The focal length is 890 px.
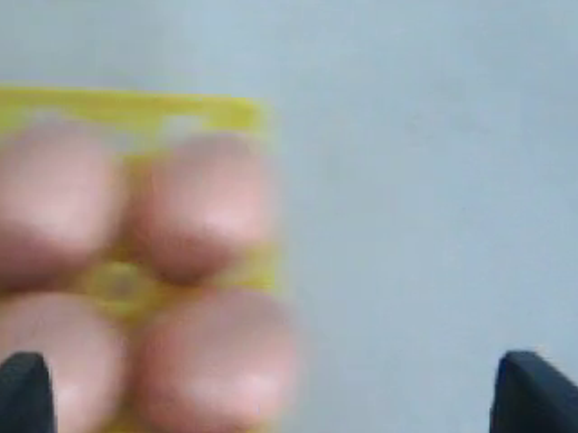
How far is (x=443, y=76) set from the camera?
395 millimetres

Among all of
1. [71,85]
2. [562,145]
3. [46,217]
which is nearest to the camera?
[46,217]

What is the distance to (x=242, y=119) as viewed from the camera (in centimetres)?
33.1

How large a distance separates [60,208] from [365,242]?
0.143 m

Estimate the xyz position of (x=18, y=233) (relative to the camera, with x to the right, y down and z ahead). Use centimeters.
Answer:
(-6.9, 0.4, 22.7)

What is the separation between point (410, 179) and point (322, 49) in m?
0.069

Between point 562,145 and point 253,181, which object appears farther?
point 562,145

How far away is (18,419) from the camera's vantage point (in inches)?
3.94

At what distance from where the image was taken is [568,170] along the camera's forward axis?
39.4 centimetres

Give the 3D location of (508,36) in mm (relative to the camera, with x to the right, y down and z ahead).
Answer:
(104, -86, 421)

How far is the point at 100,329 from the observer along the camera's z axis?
0.230m

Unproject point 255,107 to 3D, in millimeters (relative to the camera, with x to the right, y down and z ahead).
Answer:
(-13, -43, 348)

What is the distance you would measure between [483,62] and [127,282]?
9.01 inches

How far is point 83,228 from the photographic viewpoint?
0.234 metres

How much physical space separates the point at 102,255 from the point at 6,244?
1.04 inches

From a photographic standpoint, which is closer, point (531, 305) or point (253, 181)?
point (253, 181)

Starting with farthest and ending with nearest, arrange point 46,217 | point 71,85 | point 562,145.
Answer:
point 562,145
point 71,85
point 46,217

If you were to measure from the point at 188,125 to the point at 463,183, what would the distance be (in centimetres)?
12.3

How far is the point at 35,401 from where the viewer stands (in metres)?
0.105

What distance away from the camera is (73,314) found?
22.9 cm

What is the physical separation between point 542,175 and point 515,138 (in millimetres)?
20

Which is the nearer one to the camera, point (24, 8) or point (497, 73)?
point (24, 8)

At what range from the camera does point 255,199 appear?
25.4 centimetres
